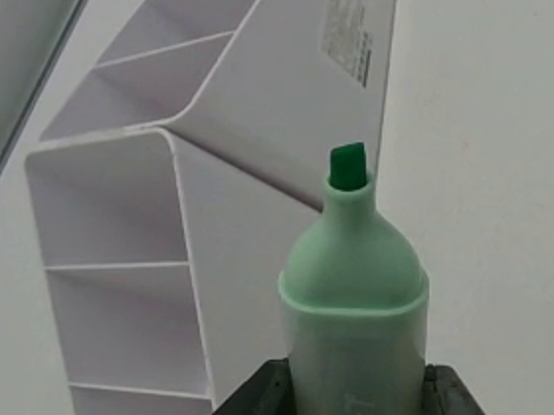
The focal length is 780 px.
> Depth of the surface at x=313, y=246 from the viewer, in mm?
119 mm
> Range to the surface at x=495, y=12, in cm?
39 cm
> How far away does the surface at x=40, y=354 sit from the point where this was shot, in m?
0.53 m
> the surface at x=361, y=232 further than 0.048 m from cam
yes
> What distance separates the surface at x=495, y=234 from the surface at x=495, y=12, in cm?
12 cm
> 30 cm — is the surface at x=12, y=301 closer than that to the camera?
no
